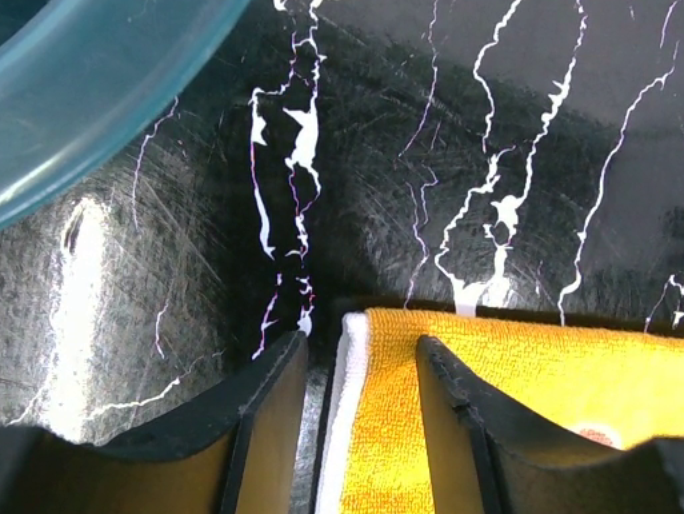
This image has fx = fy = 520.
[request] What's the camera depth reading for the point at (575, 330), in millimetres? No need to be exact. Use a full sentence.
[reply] The point at (575, 330) is at a depth of 165 mm.
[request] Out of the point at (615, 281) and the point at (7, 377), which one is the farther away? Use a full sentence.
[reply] Between the point at (615, 281) and the point at (7, 377), the greater distance from the camera belongs to the point at (615, 281).
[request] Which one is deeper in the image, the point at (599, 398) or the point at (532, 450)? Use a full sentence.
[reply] Checking the point at (532, 450) against the point at (599, 398), the farther from the camera turns out to be the point at (599, 398).
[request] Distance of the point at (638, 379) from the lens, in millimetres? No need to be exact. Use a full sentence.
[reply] The distance from the camera to the point at (638, 379) comes out to 168 mm.
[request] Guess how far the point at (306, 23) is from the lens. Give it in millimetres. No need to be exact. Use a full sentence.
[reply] The point at (306, 23) is at a depth of 136 mm.
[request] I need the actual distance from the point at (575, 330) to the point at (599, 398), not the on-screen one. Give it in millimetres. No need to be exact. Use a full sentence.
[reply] The Euclidean distance from the point at (575, 330) to the point at (599, 398) measures 25 mm.
